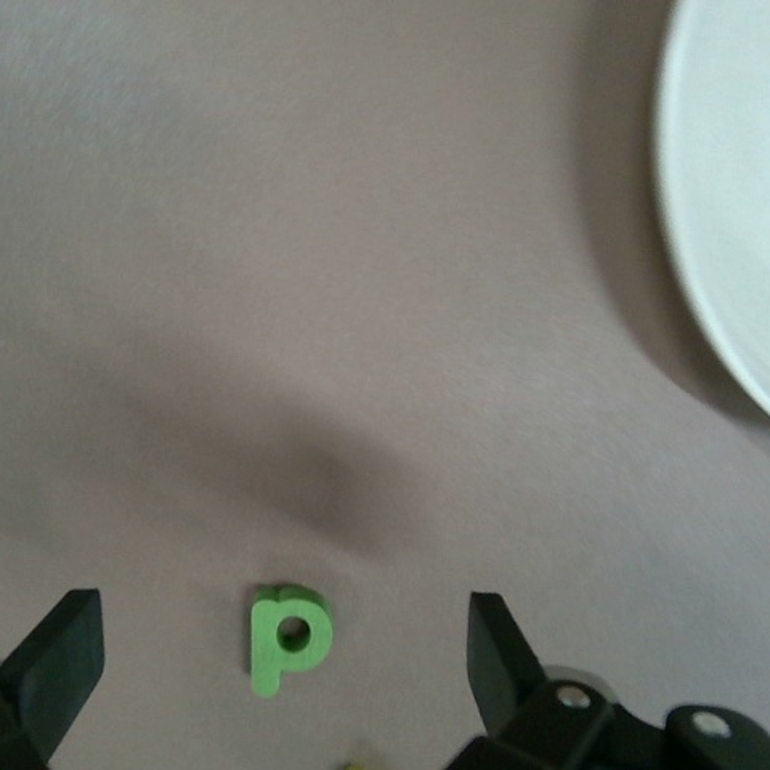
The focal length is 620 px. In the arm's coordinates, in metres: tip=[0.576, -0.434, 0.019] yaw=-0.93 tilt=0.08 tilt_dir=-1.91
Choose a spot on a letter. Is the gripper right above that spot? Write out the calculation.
Letter: at (284, 637)
Where the gripper would land: (286, 591)
Gap right in the image ≈ -0.001 m
Gap up in the image ≈ -0.018 m
Image right, in the arm's axes = (cos(yaw), sin(yaw)) = (cos(-0.93), sin(-0.93)) = (0.598, -0.802)
Image up, in the arm's axes = (-sin(yaw), cos(yaw)) = (0.802, 0.598)
Move = gap right × image right + gap up × image up = -0.001 × (0.598, -0.802) + (-0.018) × (0.802, 0.598) = (-0.015, -0.010) m
Target = tip + move = (0.576, -0.434) + (-0.015, -0.010) = (0.561, -0.444) m
Length of the move = √((-0.015)² + (-0.010)²) = 0.018 m
Lined up (within 0.02 m)? 0.018 < 0.02, so yes
